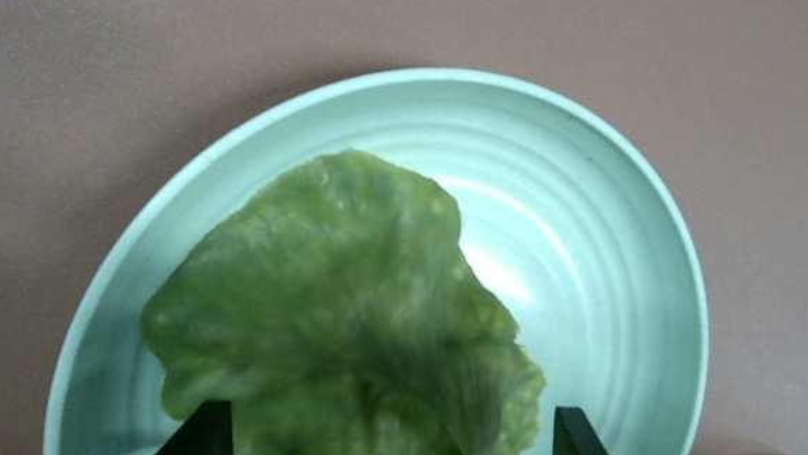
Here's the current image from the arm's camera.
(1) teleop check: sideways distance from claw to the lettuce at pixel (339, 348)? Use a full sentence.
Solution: The side-to-side move that centers the gripper on the lettuce at pixel (339, 348) is 14 mm left.
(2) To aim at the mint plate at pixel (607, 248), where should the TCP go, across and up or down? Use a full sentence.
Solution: The planar move that aligns the end effector with the mint plate at pixel (607, 248) is 73 mm right and 52 mm up.
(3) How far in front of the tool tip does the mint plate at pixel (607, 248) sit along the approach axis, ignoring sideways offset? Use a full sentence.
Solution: Moving straight along its axis, the tool tip reaches the level of the mint plate at pixel (607, 248) after 31 mm.
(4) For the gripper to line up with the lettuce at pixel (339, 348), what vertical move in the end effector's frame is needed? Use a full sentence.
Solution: Looking through the wrist camera, the vertical separation between the gripper's forward line and the lettuce at pixel (339, 348) is 30 mm up.
